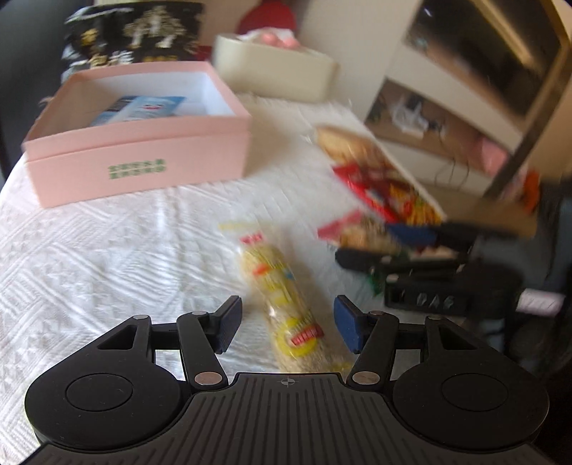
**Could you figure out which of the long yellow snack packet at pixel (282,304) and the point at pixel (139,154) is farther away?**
the point at pixel (139,154)

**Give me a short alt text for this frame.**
Gripper over snacks on a table

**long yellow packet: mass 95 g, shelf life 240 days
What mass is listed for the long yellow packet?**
The long yellow packet's mass is listed as 95 g.

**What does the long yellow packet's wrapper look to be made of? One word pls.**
Plastic

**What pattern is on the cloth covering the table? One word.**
Floral

